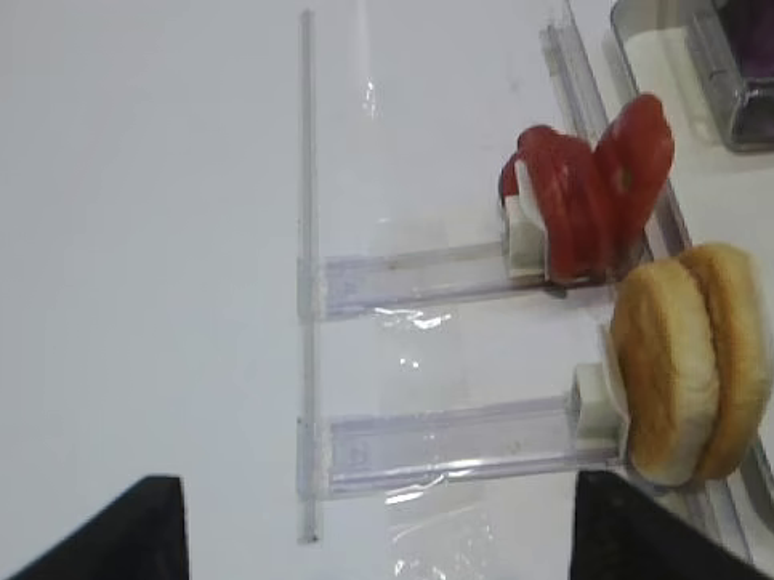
[INFO] forward gap from the jaw tips along the gripper's pointing direction to the tomato slices at pixel <590, 175> (centimeters): 28.2
[INFO] sideways and up-down end effector shift to the tomato slices at pixel <590, 175> (centimeters): 10.7 to the right and 0.9 up
[INFO] L/R offset from the fingertips to the bun halves at pixel <693, 385> (centimeters): 11.6 to the right
